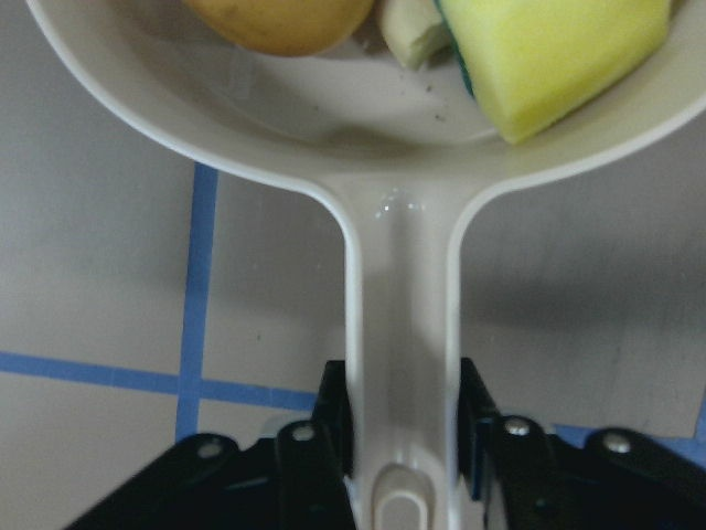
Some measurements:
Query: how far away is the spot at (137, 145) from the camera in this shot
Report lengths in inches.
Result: 7.7
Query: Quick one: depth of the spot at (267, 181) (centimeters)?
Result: 14.3
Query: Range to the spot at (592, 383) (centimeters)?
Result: 21.7
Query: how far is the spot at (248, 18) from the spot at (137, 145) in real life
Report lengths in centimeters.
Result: 7.1
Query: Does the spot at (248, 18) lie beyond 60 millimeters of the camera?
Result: Yes.
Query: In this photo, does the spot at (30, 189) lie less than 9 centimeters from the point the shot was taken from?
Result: No.
